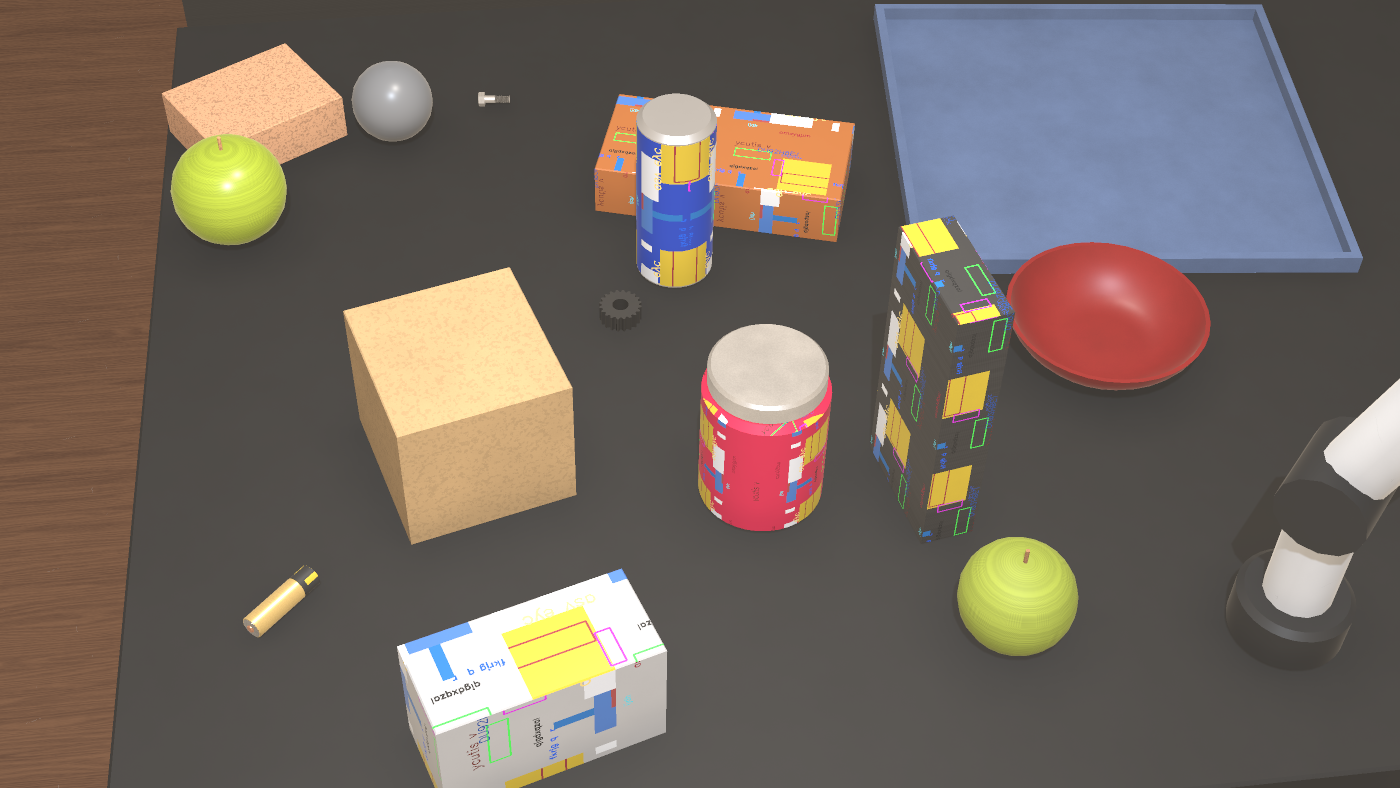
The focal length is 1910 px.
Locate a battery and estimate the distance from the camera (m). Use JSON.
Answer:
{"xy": [281, 601], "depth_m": 1.120}

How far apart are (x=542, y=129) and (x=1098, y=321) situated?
17.42 inches

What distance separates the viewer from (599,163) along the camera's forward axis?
4.464 ft

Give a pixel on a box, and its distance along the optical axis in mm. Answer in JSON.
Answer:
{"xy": [462, 403], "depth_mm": 1116}

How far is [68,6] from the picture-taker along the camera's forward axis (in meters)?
3.010

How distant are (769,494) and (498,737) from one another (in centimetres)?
23.7

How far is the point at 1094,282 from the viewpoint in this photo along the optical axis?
132.6 cm

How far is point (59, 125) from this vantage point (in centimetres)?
280.6

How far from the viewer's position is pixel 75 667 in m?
2.145

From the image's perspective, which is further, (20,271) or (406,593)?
(20,271)

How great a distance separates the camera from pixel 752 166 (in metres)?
1.362

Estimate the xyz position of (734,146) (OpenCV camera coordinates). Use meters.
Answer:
(0.025, -0.178, 1.377)

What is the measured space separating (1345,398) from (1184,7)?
1.399ft

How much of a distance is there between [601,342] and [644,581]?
0.206 meters

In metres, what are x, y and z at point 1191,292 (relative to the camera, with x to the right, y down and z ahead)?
(0.332, -0.069, 1.293)

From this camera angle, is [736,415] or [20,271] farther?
[20,271]

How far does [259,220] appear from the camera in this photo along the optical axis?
1.319m

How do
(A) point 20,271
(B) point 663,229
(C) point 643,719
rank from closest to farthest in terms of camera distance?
1. (C) point 643,719
2. (B) point 663,229
3. (A) point 20,271

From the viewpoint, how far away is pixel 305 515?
1183 millimetres
